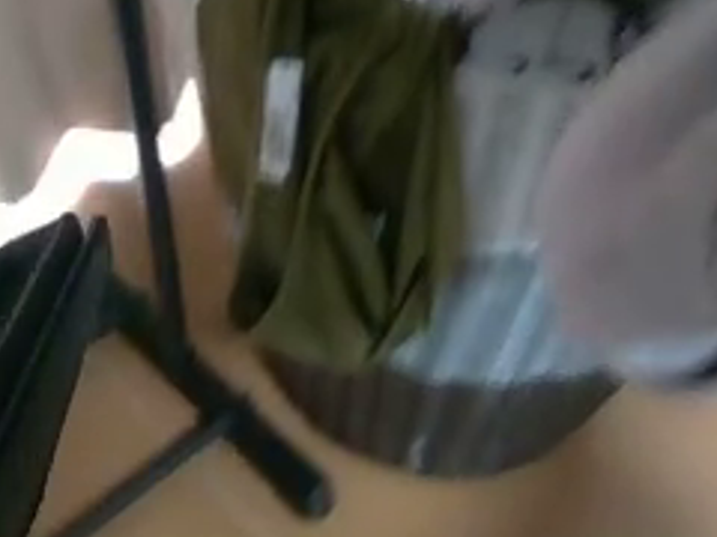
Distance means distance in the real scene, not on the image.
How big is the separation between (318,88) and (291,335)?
151 millimetres

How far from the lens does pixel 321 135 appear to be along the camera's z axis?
1.675 feet

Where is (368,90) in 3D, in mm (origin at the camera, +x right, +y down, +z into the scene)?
(5, -93, 512)

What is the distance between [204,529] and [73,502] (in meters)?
0.117

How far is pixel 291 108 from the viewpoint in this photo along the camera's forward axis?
0.505 m

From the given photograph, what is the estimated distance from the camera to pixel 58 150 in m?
1.045

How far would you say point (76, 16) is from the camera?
3.121ft

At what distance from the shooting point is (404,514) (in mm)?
862

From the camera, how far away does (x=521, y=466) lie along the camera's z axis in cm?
89.9

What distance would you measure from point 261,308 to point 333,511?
33.9cm

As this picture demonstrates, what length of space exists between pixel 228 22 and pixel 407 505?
49.9 centimetres

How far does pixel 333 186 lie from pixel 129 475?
1.464ft

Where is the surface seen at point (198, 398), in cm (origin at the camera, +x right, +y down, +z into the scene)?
(-14.6, 11.7, 90.3)

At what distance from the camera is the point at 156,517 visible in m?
0.849

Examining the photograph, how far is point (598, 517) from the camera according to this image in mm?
877

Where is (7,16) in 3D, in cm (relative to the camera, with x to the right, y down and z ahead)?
(-31.4, -22.7, 89.2)

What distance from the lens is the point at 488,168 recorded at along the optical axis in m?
0.580
